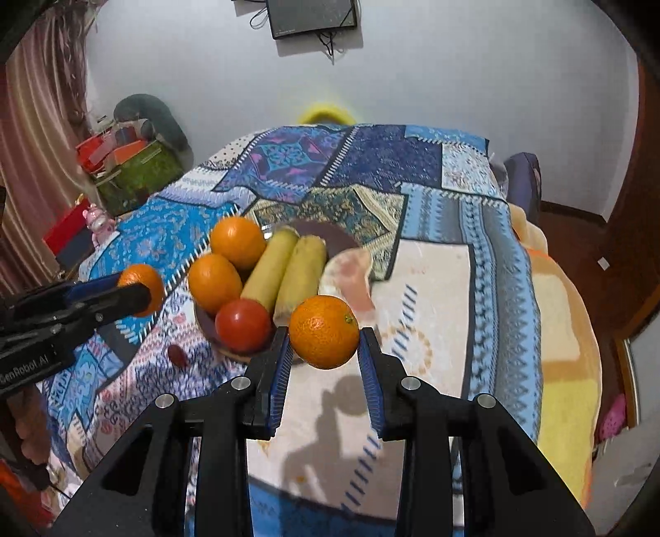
<question>Would the red tomato @ x=243, y=325 need a longer hook than the small orange @ x=324, y=331 to pull it in to the camera? Format: JSON</question>
<answer>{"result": "yes"}</answer>
<question>In a depth visualization where nearer surfaces are drawn brighter, which would appear brighter, the small orange @ x=324, y=331 or the red tomato @ x=243, y=325? Format: JSON</question>
<answer>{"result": "the small orange"}</answer>
